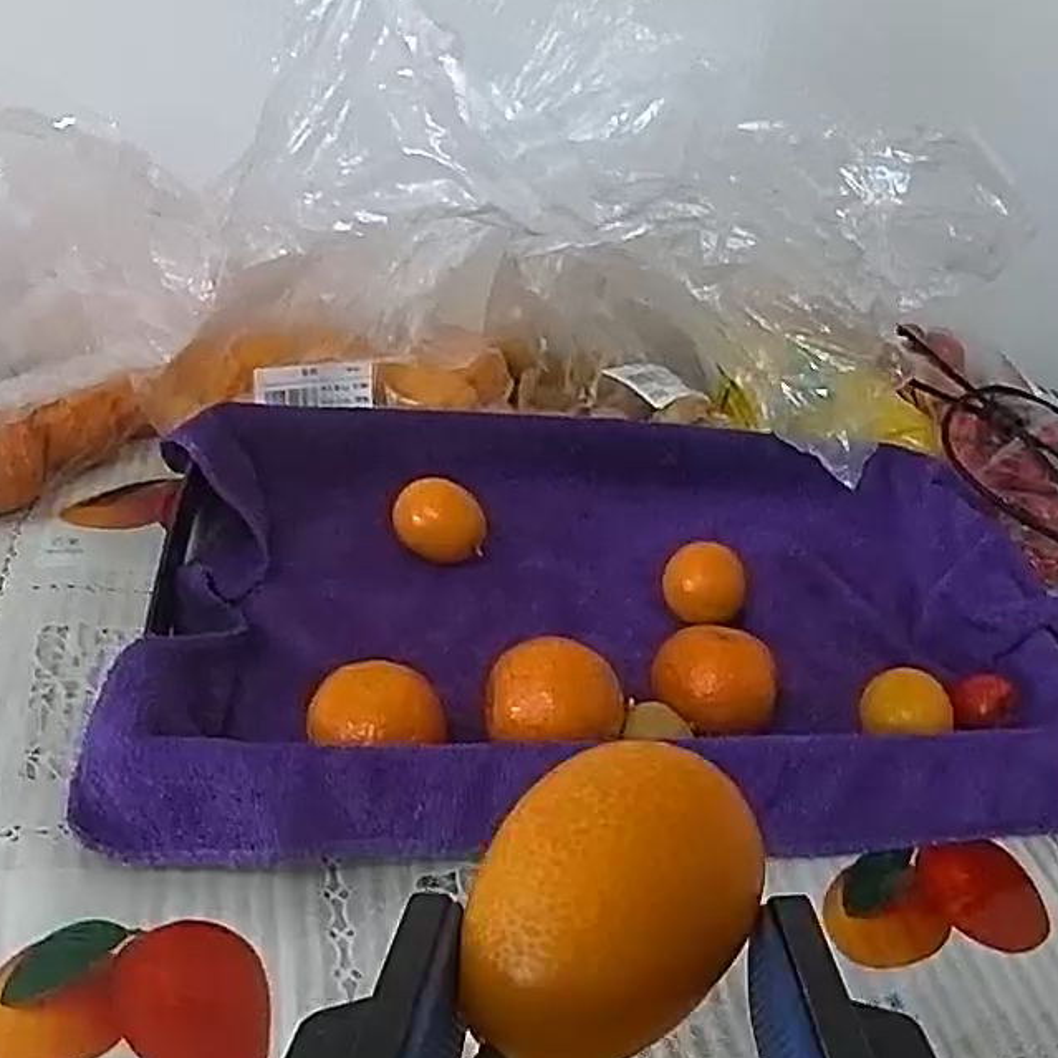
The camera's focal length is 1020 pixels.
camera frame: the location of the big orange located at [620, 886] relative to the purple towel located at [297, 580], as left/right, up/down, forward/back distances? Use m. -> Right 0.118 m, down 0.054 m and back 0.264 m.
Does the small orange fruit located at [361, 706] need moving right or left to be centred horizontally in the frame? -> Right.
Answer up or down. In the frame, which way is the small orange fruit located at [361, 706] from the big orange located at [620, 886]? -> Up.
